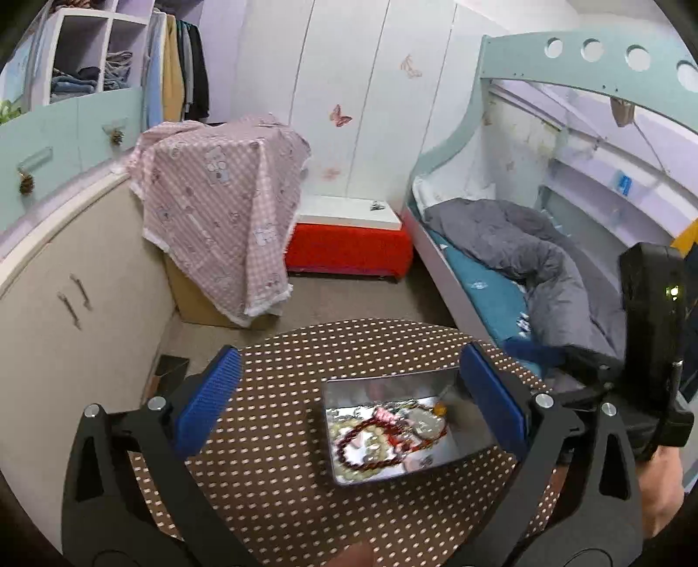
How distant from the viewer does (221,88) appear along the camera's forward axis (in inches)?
41.46

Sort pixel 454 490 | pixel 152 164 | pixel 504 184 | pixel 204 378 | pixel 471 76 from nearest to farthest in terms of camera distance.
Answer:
pixel 204 378
pixel 454 490
pixel 152 164
pixel 471 76
pixel 504 184

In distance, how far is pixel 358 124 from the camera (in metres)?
1.372

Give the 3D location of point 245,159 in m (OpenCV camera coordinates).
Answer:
(-0.322, -0.338, 0.736)

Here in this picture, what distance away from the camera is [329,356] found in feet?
1.039

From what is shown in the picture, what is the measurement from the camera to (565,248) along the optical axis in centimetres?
110.4

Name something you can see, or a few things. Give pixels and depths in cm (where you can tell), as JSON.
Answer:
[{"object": "beige cabinet", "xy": [56, 278]}, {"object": "round brown dotted table", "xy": [270, 436], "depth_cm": 22.1}, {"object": "red bench", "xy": [349, 248], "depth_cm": 142.7}, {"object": "shiny metal tin", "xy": [349, 467], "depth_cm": 20.4}, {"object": "box", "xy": [193, 302], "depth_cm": 104.3}, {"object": "grey duvet", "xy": [514, 248], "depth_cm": 105.7}]

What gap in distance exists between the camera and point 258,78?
1120mm

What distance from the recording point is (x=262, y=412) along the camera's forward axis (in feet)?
0.789

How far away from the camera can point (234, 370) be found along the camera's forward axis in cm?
10.3

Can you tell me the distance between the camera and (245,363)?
0.285 meters

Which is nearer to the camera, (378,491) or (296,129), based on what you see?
(378,491)

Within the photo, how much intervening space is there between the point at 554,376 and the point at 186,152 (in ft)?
4.328

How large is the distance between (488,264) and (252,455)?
118.1 centimetres

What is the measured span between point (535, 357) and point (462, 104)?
1671 mm

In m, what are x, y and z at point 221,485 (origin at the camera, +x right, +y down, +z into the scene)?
(-0.117, 0.196, 0.166)

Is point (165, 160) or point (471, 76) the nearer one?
point (165, 160)

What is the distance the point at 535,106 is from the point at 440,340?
1.939 metres
